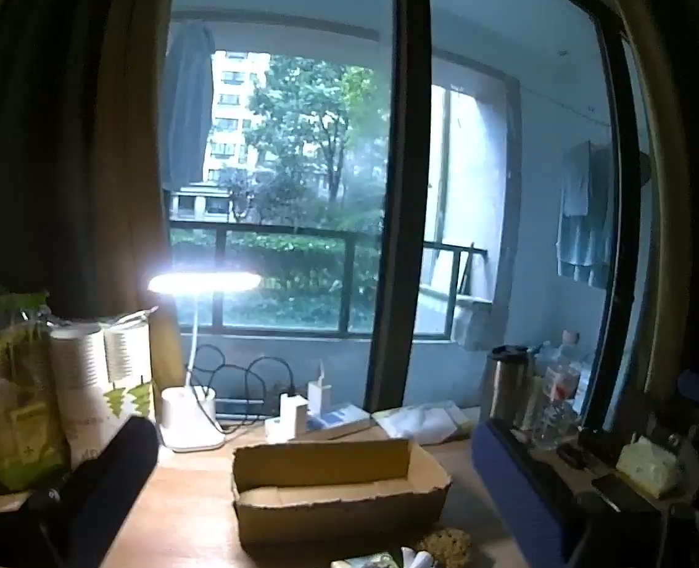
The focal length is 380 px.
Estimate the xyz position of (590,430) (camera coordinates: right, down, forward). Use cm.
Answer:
(49.4, 27.8, 60.5)

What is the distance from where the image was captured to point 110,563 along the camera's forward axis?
0.811 ft

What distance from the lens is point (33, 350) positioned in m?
0.33

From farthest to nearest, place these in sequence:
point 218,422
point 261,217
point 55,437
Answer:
point 261,217 > point 218,422 > point 55,437

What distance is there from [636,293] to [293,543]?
4.148 ft

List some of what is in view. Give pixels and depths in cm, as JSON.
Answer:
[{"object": "desk lamp", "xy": [204, 280], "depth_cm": 45.5}]

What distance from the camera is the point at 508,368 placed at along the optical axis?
0.66m

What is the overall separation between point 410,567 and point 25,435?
476 millimetres

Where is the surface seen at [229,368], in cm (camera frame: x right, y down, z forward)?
(-24.8, 17.4, 74.2)

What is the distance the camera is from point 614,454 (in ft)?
1.69

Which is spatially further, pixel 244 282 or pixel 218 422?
pixel 218 422

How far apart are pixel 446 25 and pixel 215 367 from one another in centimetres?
99.2

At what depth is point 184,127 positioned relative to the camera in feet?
2.08

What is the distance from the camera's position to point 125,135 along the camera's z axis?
0.46 m

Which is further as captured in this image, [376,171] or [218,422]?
[376,171]

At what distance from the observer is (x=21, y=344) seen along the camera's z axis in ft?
1.03

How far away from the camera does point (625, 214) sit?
98.7 cm

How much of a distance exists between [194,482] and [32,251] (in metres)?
0.43
